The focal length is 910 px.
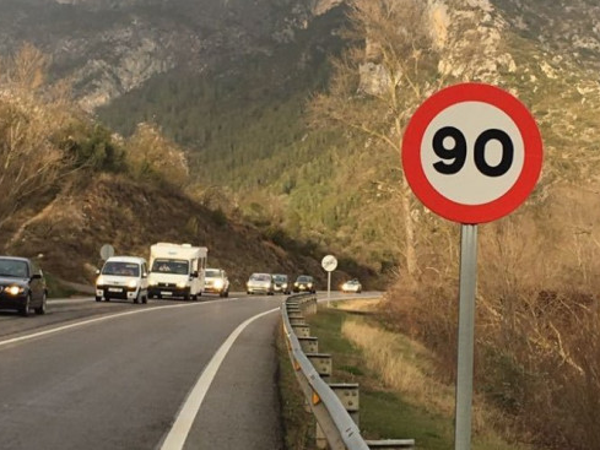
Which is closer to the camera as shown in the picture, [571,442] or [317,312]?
[571,442]

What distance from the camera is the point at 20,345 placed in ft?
51.2

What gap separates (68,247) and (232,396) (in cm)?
5532

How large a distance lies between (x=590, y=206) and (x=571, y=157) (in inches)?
56.6

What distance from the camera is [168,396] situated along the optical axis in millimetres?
10544

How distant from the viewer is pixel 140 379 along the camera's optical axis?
12.0m

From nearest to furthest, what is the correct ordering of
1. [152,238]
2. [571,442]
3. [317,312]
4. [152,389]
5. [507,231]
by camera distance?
[152,389] < [571,442] < [507,231] < [317,312] < [152,238]

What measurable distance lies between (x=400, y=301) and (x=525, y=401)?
14.9 meters

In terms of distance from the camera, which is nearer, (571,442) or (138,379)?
(138,379)

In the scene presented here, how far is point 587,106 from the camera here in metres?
27.4

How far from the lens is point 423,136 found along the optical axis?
4.92 metres

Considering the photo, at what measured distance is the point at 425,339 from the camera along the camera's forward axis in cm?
3077

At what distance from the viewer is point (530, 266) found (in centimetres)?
2614

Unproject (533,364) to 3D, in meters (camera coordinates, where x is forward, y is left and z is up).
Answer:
(21.51, -5.47, -3.28)

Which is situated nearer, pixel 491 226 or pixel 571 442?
pixel 571 442

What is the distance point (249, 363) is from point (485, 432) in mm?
4296

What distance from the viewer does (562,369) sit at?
19.9 m

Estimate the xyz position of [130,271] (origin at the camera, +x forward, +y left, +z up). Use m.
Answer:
(37.22, 6.95, -1.91)

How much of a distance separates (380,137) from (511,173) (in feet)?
107

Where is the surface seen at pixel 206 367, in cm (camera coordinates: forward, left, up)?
(1407, 144, -220)

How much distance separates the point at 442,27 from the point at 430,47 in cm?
95

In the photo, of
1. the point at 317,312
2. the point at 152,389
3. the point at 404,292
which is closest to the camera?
the point at 152,389

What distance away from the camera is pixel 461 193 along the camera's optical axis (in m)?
4.80
